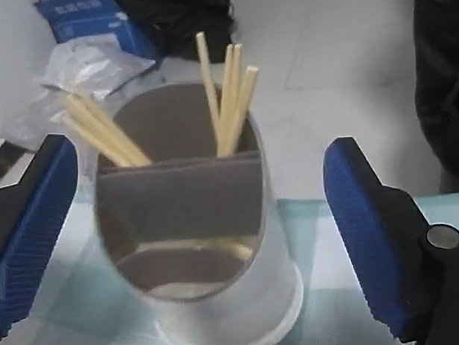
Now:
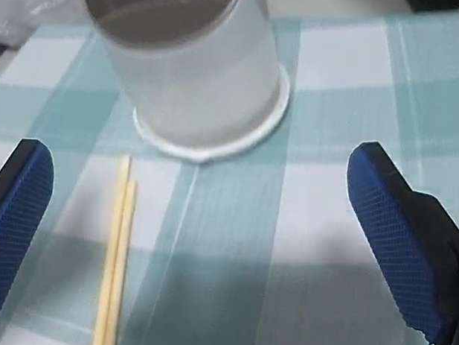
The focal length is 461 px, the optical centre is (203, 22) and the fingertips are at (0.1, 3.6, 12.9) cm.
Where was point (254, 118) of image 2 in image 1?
[269, 324]
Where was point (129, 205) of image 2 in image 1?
out of view
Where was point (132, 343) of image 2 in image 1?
out of view
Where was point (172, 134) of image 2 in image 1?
[189, 337]
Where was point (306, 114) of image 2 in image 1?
[319, 315]
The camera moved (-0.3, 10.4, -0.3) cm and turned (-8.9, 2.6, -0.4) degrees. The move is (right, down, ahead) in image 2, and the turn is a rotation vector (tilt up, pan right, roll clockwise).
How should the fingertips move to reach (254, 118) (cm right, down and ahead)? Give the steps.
Same point in image 1: (269, 324)
Lens distortion: too large to triangulate
Depth ≈ 29.3 cm
Right of the camera ≈ 3.4 cm
Down from the camera ≈ 6.2 cm
From the fingertips = (right, down, depth) - fingertips = (3.4, 6.2, 29.3) - (0.1, 3.6, 12.9) = (3.3, 2.6, 16.4) cm
Between the fingers? no
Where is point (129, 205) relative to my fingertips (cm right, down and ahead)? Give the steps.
Same point in image 1: out of view, so can't triangulate
Depth ≈ 28.3 cm
Right of the camera ≈ -4.9 cm
Down from the camera ≈ 12.0 cm
From the fingertips = (right, down, depth) - fingertips = (-4.9, 12.0, 28.3) - (0.1, 3.6, 12.9) = (-5.0, 8.4, 15.4) cm
Between the fingers? no
